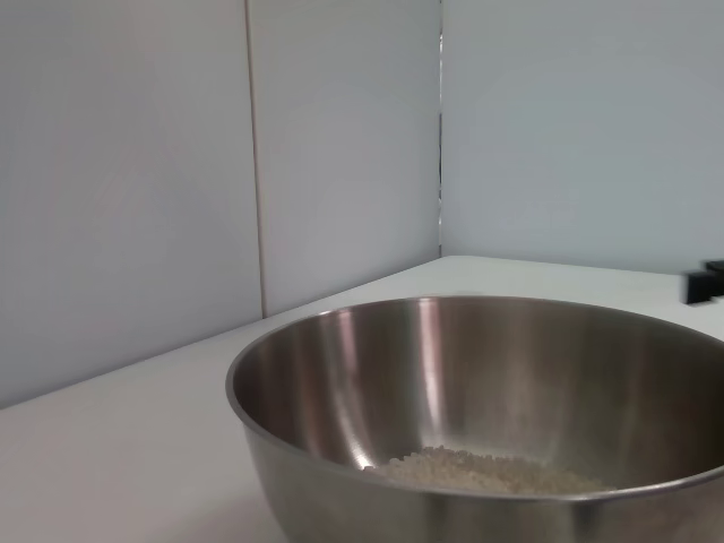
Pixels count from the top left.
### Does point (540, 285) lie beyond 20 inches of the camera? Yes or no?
Yes

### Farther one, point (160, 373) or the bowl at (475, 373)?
Point (160, 373)

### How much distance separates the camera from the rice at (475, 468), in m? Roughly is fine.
Around 0.37 meters

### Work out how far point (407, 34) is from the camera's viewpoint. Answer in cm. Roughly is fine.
Around 87 centimeters

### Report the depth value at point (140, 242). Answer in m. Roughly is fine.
Around 0.57 meters

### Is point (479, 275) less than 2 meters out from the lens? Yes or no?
Yes

